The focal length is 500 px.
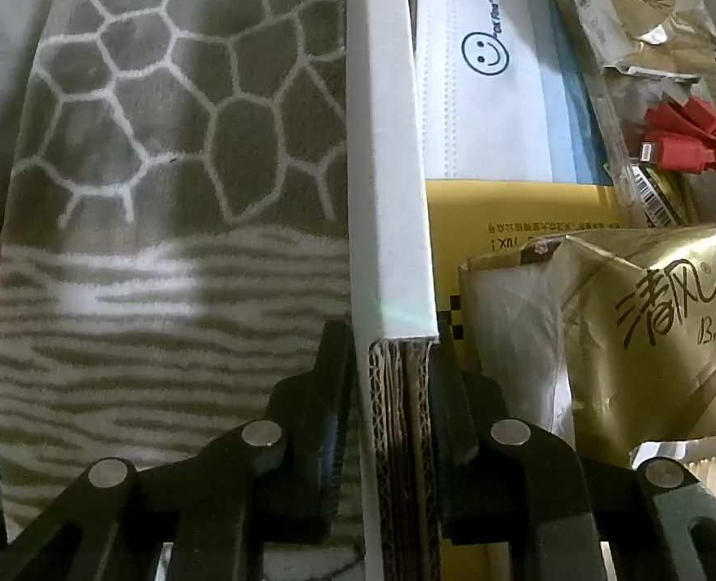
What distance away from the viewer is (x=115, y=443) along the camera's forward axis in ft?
0.438

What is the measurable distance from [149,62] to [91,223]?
6.1 cm

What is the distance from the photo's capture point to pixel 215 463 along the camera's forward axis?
7.1 cm

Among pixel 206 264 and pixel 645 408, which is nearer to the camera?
pixel 645 408

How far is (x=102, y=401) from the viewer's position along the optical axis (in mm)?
135

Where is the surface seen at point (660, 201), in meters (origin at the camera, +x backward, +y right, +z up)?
(-0.157, 0.110, 0.029)

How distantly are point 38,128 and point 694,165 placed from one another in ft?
0.787

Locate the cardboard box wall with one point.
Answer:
[389,93]

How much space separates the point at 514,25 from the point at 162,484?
7.46 inches

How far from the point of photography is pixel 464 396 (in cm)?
8.7

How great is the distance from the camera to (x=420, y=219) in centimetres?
9.6

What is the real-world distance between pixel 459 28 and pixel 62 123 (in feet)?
0.491

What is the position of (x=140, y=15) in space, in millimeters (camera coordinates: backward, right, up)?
(-155, -84, 100)

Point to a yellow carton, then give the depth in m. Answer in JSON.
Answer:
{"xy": [520, 207], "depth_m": 0.154}

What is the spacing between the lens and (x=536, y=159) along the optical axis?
0.524 feet

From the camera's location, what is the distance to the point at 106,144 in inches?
5.76

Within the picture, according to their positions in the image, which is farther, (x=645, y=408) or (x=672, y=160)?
(x=672, y=160)

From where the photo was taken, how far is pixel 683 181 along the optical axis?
16.0 centimetres
